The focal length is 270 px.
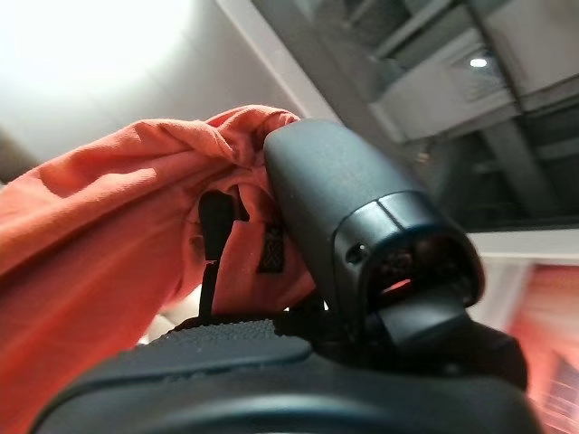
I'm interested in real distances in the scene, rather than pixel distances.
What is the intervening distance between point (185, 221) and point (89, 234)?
0.107 ft

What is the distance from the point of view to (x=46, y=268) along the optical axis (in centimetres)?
9.3

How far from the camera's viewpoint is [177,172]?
3.95 inches

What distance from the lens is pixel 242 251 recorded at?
0.087m

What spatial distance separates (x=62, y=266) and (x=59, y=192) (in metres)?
0.029

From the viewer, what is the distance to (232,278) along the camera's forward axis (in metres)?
0.087

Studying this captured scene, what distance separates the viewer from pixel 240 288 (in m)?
0.087

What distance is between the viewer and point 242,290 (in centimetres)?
8.7

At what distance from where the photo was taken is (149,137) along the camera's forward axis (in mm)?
100

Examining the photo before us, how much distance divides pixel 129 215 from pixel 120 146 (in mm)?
26

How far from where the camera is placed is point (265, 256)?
0.290ft

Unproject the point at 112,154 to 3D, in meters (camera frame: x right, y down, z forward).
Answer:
(-0.064, -0.022, 0.102)

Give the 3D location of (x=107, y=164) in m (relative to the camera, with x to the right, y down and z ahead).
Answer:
(-0.067, -0.018, 0.103)

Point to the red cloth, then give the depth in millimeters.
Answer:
[118, 236], 100 millimeters
